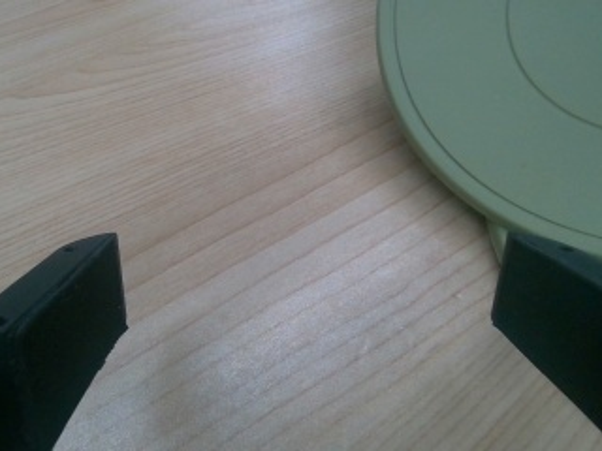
The camera is separated from the point at x=298, y=403 by 11 cm.
The camera is separated from the point at x=6, y=93 by 17 cm.
The camera is separated from the point at x=601, y=139 by 13 cm.
The camera is separated from the point at x=40, y=322 by 6 cm.
The camera is separated from the point at x=552, y=106 by 14 cm.
The camera is separated from the point at x=599, y=404 by 7 cm.
Measured in 3D, the distance from the point at x=599, y=404 to the point at x=298, y=403 is 7 cm.
The point at x=563, y=312 is at a depth of 8 cm.
